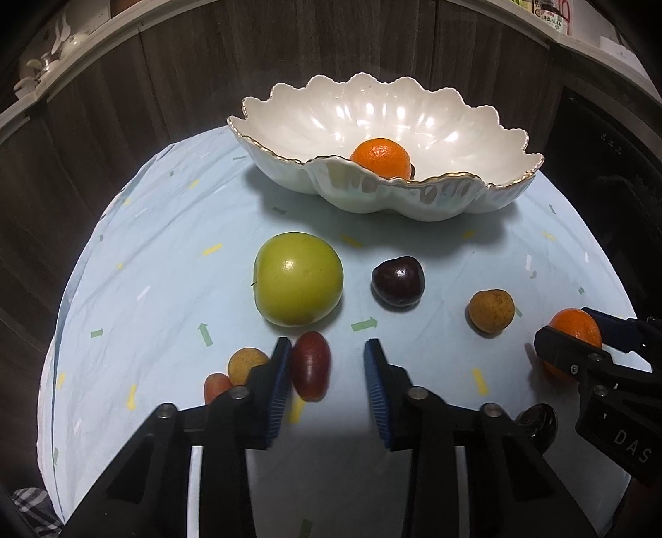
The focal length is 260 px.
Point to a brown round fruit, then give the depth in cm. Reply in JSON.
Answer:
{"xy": [492, 311], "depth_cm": 11.7}

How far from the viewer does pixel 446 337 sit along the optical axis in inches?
5.06

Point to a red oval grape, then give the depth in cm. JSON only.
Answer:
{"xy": [310, 364], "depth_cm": 10.8}

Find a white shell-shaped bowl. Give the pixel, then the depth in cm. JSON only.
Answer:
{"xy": [384, 123], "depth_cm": 27.8}

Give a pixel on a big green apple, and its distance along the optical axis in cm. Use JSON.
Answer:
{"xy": [298, 285], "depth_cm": 11.0}

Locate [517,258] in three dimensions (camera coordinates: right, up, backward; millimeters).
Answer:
(148, 18, -158)

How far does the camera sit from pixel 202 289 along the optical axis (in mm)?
151

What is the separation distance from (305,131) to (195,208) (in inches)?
5.99

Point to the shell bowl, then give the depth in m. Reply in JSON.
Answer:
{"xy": [413, 198], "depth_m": 0.128}

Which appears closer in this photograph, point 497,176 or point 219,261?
point 219,261

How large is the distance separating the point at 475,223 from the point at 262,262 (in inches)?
6.70

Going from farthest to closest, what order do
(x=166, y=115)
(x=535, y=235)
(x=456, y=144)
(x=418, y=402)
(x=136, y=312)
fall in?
1. (x=166, y=115)
2. (x=456, y=144)
3. (x=535, y=235)
4. (x=136, y=312)
5. (x=418, y=402)

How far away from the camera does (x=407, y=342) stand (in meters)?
0.13

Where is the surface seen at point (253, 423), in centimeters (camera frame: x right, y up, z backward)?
(-2.2, -4.1, -6.3)

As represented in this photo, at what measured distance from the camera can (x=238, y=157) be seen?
0.25m

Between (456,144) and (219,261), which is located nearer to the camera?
(219,261)

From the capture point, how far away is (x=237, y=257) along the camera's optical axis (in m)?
0.17

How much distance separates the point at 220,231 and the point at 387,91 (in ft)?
0.94

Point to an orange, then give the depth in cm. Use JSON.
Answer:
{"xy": [381, 156], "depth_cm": 15.9}

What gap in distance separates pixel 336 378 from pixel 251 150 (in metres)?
0.14

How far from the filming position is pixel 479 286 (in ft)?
0.48

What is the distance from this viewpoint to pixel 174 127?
41.4 centimetres

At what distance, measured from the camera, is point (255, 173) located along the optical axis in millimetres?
229
